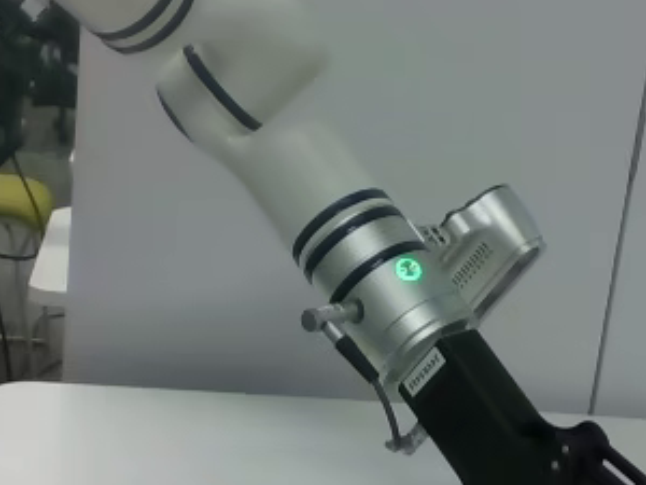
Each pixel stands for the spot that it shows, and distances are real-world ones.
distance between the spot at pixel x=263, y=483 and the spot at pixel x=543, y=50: 36.3 cm
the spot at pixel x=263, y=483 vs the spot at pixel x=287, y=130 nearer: The spot at pixel x=287, y=130
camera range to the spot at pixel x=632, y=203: 95.2 cm
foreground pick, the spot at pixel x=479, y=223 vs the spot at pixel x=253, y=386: The spot at pixel x=479, y=223
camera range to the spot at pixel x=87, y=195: 94.1 cm
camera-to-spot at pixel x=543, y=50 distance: 91.9 cm
